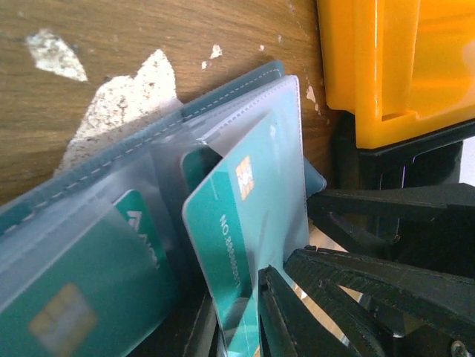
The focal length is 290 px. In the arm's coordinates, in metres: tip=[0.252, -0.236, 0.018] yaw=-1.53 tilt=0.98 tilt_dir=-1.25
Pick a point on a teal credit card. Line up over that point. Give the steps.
Teal credit card: pixel (241, 223)
Spot straight below the gripper: (238, 286)
Offset right in the picture ≈ -0.006 m
Offset up in the picture ≈ 0.024 m
Picture right, in the arm's axes = (cos(yaw), sin(yaw)) = (cos(-1.53), sin(-1.53)) = (0.041, -0.999)
Picture up, in the arm's axes = (-sin(yaw), cos(yaw)) = (0.999, 0.041)
Move = offset right * picture right + offset up * picture up = -0.006 * (0.041, -0.999) + 0.024 * (0.999, 0.041) = (0.024, 0.007) m
New position = tip + move = (0.252, -0.236) + (0.024, 0.007) = (0.276, -0.229) m
Distance to move = sqrt(0.024^2 + 0.007^2) = 0.025 m
Lined up already (within 0.02 m)? 0.025 >= 0.02, so no
